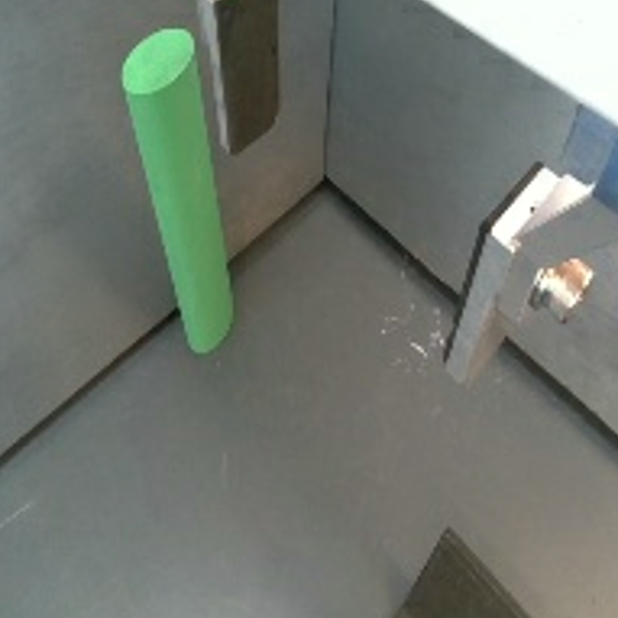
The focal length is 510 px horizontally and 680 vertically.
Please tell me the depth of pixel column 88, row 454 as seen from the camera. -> 0.308 meters or so.
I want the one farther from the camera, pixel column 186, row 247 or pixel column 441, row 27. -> That would be pixel column 441, row 27.
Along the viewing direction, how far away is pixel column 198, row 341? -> Roughly 0.336 meters.
